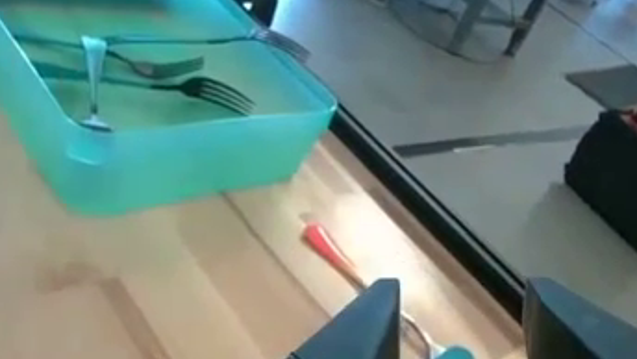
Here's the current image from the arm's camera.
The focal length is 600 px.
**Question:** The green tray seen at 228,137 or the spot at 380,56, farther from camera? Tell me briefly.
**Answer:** The spot at 380,56 is the more distant one.

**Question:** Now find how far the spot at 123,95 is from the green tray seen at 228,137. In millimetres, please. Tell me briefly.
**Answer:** Roughly 131 mm in a straight line.

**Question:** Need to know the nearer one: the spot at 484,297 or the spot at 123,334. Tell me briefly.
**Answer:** The spot at 123,334 is the nearer one.

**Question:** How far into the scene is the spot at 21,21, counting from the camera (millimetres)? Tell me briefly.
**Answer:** It's about 511 mm away.

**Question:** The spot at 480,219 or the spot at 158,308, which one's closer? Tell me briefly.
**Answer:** the spot at 158,308

